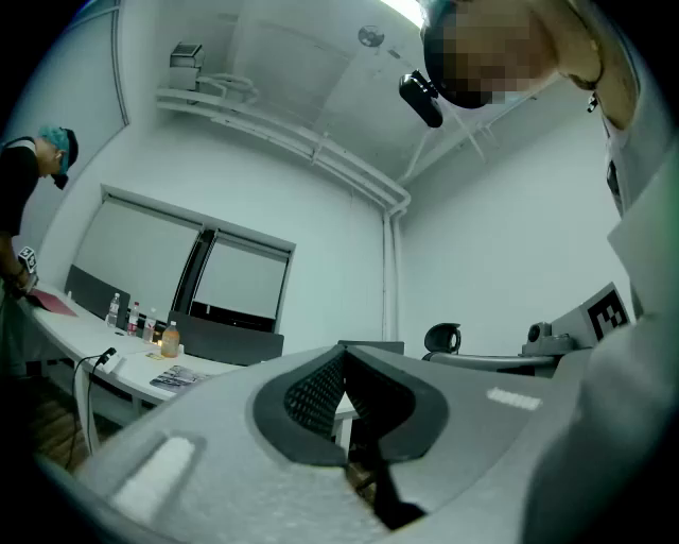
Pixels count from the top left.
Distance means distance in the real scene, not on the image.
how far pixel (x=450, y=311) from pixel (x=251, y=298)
The distance of pixel (x=450, y=311) from pixel (x=251, y=298) is about 1.82 meters.

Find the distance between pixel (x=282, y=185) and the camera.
The z-distance from the camera to pixel (x=282, y=185) is 1.47 meters.

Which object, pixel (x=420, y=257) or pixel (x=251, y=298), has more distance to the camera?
Depth comparison of pixel (x=420, y=257) and pixel (x=251, y=298): the farther is pixel (x=420, y=257).

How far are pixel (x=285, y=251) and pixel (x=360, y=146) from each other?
The 3D distance between pixel (x=285, y=251) and pixel (x=360, y=146) comes to 1.91 meters.

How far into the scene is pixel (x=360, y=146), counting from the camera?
Relative to the camera, pixel (x=360, y=146) sits at a depth of 2.02 meters.

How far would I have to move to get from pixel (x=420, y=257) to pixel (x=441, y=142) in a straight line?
The distance separating pixel (x=420, y=257) and pixel (x=441, y=142) is roughly 1.73 meters.

